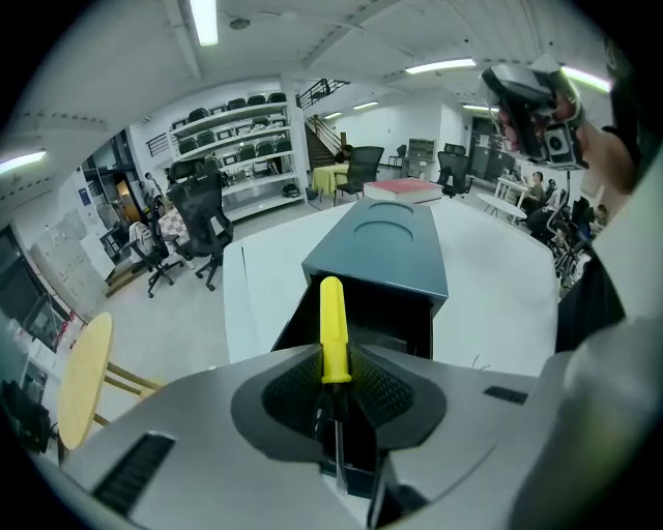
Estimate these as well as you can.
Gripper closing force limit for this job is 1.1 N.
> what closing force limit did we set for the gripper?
The closing force limit is 1.1 N.
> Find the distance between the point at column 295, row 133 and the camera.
7.9 ft
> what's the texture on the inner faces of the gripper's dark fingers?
They have a fine grid-like, bumpy texture.
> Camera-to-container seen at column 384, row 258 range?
0.6 ft
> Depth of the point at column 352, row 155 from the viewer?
5.3 ft
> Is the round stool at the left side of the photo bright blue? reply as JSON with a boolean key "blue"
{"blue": false}
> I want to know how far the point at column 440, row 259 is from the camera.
0.5 ft
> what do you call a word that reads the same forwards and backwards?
It's called a palindrome.
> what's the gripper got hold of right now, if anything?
It's holding a screwdriver with a yellow handle.
